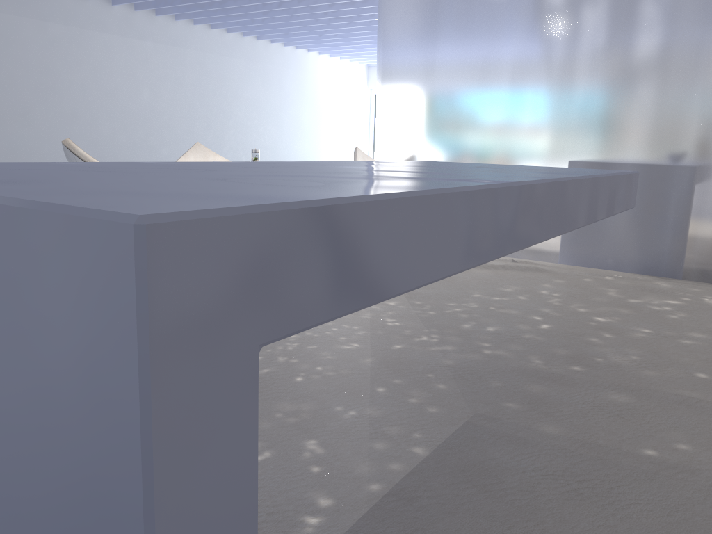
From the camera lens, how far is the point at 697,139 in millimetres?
2001

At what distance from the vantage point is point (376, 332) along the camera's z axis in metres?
1.23

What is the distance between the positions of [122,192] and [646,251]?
2.12 metres

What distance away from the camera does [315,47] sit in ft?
36.1

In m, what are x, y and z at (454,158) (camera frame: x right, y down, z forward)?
(0.39, -0.42, 2.42)

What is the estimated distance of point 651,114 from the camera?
80.7 inches

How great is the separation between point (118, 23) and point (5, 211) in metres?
9.02

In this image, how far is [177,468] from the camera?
246 mm

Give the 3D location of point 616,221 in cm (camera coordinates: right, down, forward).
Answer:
(91, -16, 216)

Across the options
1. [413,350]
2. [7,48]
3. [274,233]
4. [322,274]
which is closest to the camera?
[274,233]

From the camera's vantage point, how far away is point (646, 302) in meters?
1.61

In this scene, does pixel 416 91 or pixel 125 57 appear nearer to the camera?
pixel 416 91

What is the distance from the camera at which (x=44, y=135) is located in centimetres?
751

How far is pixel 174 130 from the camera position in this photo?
30.0 ft

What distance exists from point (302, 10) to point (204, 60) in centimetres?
213

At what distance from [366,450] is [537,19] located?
6.31 ft

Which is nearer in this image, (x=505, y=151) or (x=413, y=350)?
(x=413, y=350)

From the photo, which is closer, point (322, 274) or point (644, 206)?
point (322, 274)

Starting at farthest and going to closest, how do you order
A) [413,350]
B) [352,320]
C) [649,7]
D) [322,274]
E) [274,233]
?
[649,7]
[352,320]
[413,350]
[322,274]
[274,233]

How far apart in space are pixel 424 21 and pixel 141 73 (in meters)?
7.14

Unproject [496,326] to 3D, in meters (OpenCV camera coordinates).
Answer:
(0.30, 0.13, 1.32)

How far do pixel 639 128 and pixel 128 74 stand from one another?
779 cm

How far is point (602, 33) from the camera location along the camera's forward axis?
2072 millimetres
